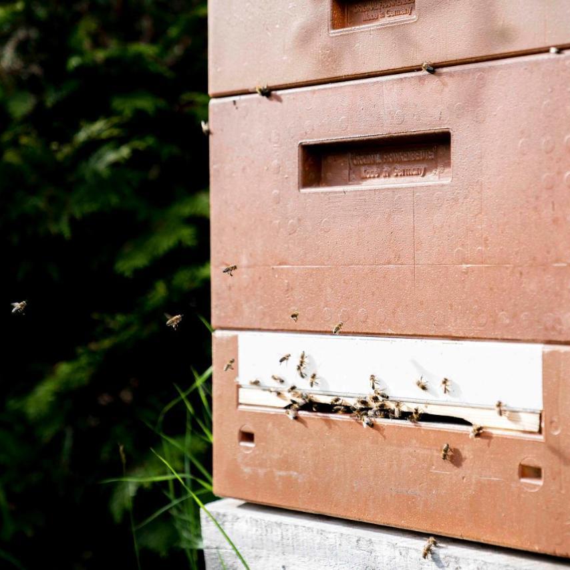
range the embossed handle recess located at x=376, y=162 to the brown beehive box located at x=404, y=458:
27.8cm
